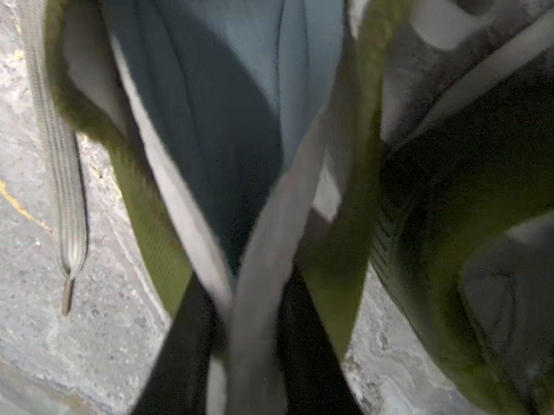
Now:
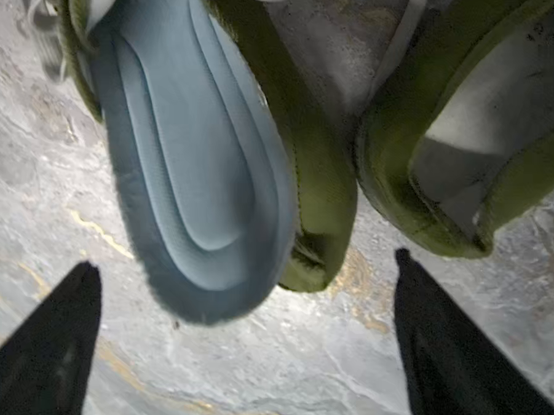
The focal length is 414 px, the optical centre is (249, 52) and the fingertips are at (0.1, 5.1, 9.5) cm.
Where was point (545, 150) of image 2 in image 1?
out of view
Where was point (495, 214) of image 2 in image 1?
out of view
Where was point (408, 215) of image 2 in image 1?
[453, 343]
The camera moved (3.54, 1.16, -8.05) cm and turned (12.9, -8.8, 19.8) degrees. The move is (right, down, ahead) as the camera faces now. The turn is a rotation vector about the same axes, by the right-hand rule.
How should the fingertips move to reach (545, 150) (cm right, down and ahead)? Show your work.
Match in image 1: out of view, so can't triangulate
Depth: about 16.7 cm
Right of the camera: about 12.0 cm
Down from the camera: about 3.7 cm
From the fingertips = (right, down, depth) - fingertips = (12.0, 3.7, 16.7) - (0.1, 5.1, 9.5) = (11.9, -1.4, 7.2) cm
Would the fingertips close on that exact spot? no
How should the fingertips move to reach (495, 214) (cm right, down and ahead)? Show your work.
Match in image 1: out of view, so can't triangulate
Depth: about 16.4 cm
Right of the camera: about 9.8 cm
Down from the camera: about 6.0 cm
From the fingertips = (right, down, depth) - fingertips = (9.8, 6.0, 16.4) - (0.1, 5.1, 9.5) = (9.7, 0.9, 6.9) cm
Would the fingertips close on that exact spot? no
